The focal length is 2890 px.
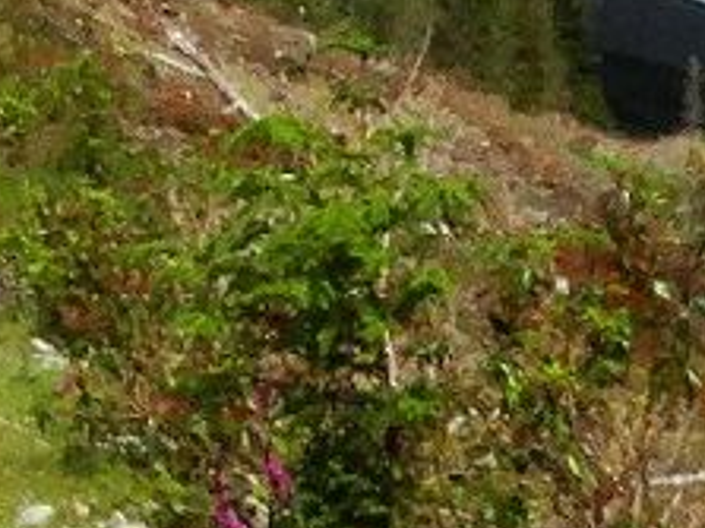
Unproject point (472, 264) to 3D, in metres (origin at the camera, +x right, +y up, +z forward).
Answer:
(0.47, 0.00, 10.71)

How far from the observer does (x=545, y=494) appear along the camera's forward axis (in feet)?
33.5

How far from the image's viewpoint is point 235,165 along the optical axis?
10.8m

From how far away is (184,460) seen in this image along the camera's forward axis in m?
11.4

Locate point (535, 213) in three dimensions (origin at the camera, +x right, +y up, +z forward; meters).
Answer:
(1.59, 0.42, 24.08)

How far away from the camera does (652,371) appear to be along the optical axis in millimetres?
10704

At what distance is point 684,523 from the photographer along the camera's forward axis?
33.6 feet

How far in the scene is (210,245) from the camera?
439 inches

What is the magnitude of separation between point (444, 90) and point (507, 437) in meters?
34.7

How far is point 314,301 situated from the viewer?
10.2m

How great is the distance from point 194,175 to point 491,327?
645cm

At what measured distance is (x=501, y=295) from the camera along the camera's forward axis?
10556mm

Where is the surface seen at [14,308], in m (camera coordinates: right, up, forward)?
(-2.22, -0.31, 20.27)

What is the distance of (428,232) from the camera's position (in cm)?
1055
